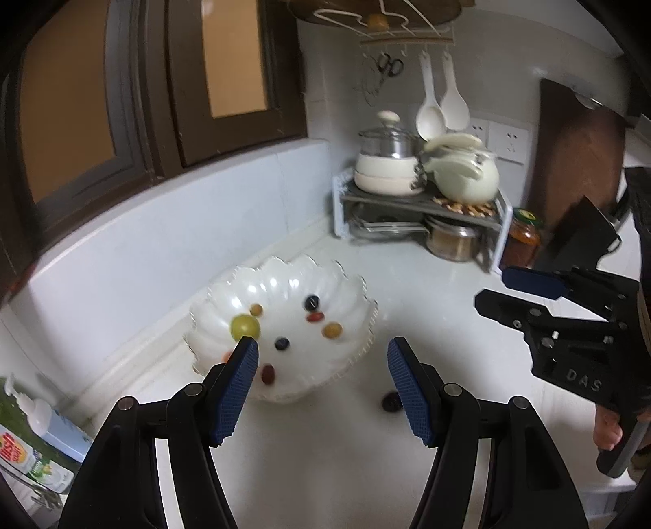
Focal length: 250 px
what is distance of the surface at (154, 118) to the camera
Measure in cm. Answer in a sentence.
The estimated depth of the surface at (154, 118) from the camera is 29 cm.
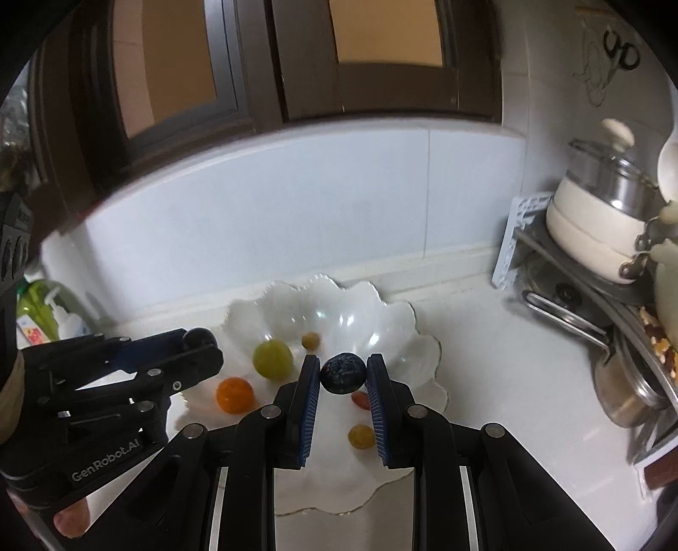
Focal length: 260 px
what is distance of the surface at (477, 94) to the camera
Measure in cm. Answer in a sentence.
The estimated depth of the surface at (477, 94) from the camera is 29 cm.
